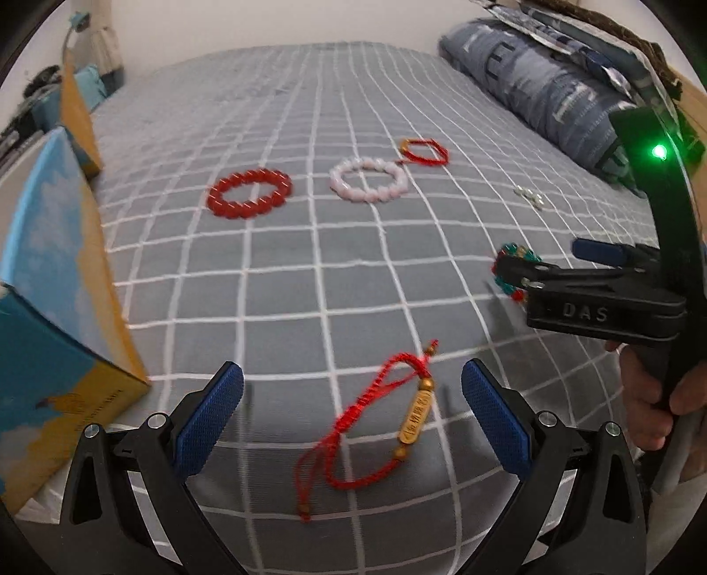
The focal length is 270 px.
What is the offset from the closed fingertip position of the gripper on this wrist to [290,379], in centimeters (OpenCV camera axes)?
(-3.1, 1.1, 0.2)

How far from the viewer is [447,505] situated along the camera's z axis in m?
0.095

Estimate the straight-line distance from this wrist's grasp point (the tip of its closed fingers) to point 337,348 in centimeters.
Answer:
1.6

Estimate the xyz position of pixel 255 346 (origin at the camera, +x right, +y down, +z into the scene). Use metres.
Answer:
(-0.053, 0.031, 0.142)

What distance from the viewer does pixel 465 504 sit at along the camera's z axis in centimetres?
9.4

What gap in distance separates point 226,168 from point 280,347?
0.210 meters

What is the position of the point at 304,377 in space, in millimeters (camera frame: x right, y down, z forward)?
(-24, 45, 134)

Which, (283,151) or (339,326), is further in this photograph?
(283,151)

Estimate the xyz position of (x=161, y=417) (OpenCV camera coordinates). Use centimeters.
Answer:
(-6.1, 4.0, 6.4)

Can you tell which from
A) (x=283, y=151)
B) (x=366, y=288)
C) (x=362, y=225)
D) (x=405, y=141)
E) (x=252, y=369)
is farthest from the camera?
(x=405, y=141)

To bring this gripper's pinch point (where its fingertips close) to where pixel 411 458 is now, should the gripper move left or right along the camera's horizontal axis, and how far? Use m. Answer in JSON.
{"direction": "right", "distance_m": 0.029}

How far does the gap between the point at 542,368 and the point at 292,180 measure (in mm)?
254

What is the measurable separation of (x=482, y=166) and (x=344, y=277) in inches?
10.10

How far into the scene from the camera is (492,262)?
0.644 feet

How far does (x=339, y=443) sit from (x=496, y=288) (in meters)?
0.152

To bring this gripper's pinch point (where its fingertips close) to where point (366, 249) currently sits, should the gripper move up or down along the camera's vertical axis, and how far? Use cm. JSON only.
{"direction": "up", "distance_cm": 6.4}

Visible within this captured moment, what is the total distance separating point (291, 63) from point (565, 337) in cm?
96.2

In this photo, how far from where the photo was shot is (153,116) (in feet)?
1.353

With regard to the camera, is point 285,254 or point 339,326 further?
point 285,254

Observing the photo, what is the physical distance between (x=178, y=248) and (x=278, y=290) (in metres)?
0.094

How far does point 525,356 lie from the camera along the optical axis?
0.490 feet

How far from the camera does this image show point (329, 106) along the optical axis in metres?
0.393

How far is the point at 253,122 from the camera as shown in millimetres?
335

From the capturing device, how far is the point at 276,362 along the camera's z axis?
13.7cm

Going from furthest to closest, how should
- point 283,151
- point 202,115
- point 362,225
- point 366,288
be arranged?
point 202,115 > point 283,151 > point 362,225 > point 366,288

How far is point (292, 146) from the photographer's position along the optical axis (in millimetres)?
278

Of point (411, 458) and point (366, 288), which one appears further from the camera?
point (366, 288)
